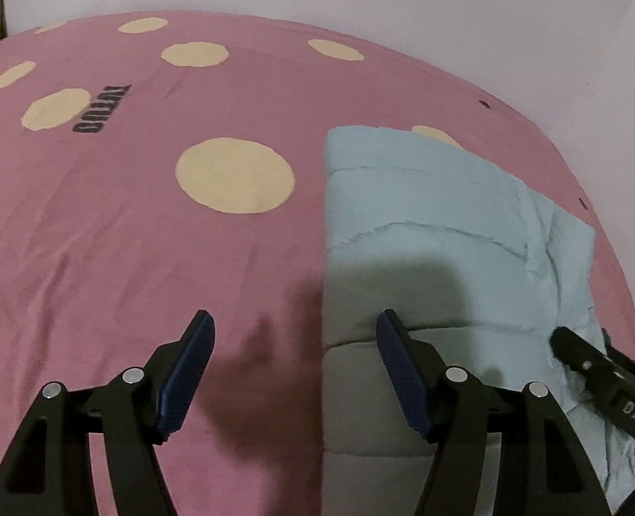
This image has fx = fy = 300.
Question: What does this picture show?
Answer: A folded pale blue quilted item lies on a pink cloth with pale yellow spots, with black robot grippers reaching in from the bottom and right.

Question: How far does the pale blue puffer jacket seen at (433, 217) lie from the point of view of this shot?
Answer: roughly 0.155 m

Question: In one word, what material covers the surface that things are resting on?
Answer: Fabric

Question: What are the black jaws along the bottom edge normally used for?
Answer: They are used for gripping and picking up objects.

